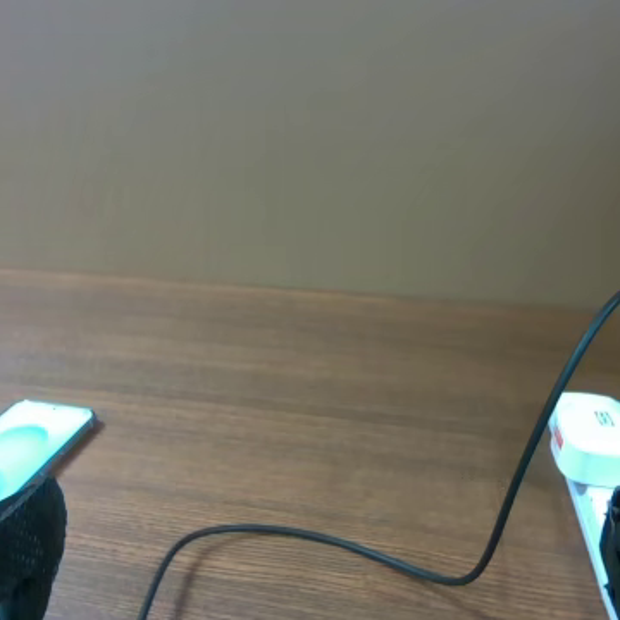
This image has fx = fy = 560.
**Question:** how far is the phone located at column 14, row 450 off the gripper centerline, left or right?
**Answer:** The lateral offset of the phone from the gripper fingertips is 0.217m to the left.

**Question:** Measured only along the gripper's pointing direction, how far away from the fingertips is the phone?
**Answer:** The remaining forward travel before the fingers are even with the phone is 0.225m.

